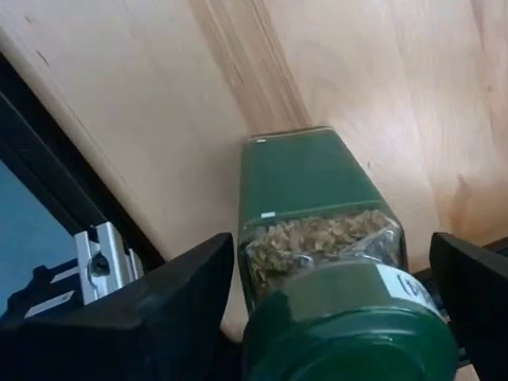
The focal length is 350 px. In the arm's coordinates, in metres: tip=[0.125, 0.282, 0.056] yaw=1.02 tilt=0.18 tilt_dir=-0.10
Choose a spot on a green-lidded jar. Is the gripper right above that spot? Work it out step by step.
Green-lidded jar: at (325, 254)
Spot straight below the gripper: (316, 162)
Gap right in the image: about -0.007 m (measured in the arm's xy plane; from this camera angle, the point appears right of the landing spot)
Gap up in the image: about 0.016 m (measured in the arm's xy plane; from this camera angle, the point appears below the landing spot)
Image right, in the arm's axes = (cos(yaw), sin(yaw)) = (cos(1.02), sin(1.02)) = (0.523, 0.852)
Image up, in the arm's axes = (-sin(yaw), cos(yaw)) = (-0.852, 0.523)
Move = gap right * image right + gap up * image up = -0.007 * (0.523, 0.852) + 0.016 * (-0.852, 0.523) = (-0.017, 0.002) m
New position = tip + move = (0.125, 0.282) + (-0.017, 0.002) = (0.108, 0.284) m
Distance to move = sqrt((-0.017)^2 + 0.002^2) = 0.017 m
Lined up (within 0.02 m)? 0.017 < 0.02, so yes
